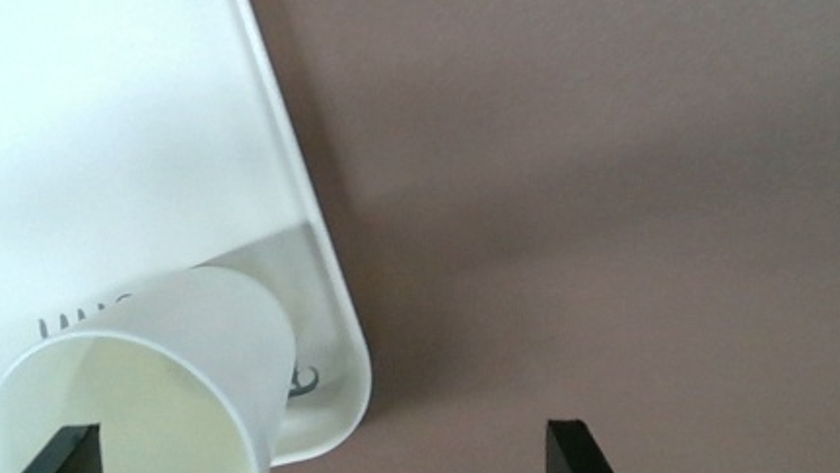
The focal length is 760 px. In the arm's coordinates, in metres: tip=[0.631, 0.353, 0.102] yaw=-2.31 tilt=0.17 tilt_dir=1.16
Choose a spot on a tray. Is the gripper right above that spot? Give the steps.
Tray: at (16, 117)
Spot straight below the gripper: (388, 282)
Error right in the picture ≈ -0.130 m
Error up in the picture ≈ 0.058 m
Picture right, in the arm's axes = (cos(yaw), sin(yaw)) = (cos(-2.31), sin(-2.31)) = (-0.674, -0.739)
Picture up, in the arm's axes = (-sin(yaw), cos(yaw)) = (0.739, -0.674)
Move = error right · picture right + error up · picture up = -0.130 · (-0.674, -0.739) + 0.058 · (0.739, -0.674) = (0.130, 0.057) m
New position = tip + move = (0.631, 0.353) + (0.130, 0.057) = (0.761, 0.410) m
Length of the move = √(0.130² + 0.057²) = 0.142 m
Lined up (within 0.02 m)? 0.142 ≥ 0.02, so no
